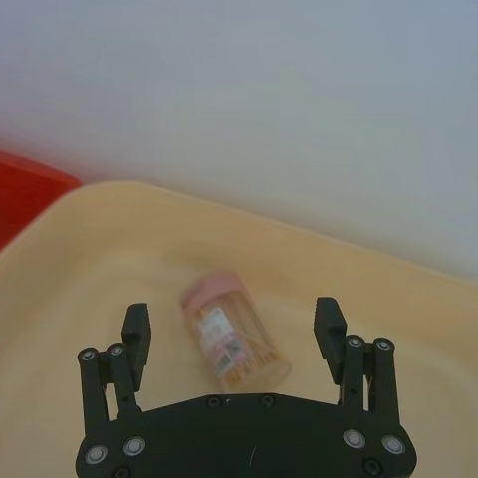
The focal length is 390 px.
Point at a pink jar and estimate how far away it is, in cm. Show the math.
Pixel: (233, 345)
Opposite edges: (201, 354), (260, 319)
Size in pixels = √((260 - 201)² + (354 - 319)²) = 69 px
Real size ≈ 4.6 cm
Distance = focal length × real size / size in pixels = 390 × 4.6 / 69 = 26.0 cm
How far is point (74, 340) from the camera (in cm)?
27.5
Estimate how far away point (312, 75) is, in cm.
24.2
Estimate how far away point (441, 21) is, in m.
0.203
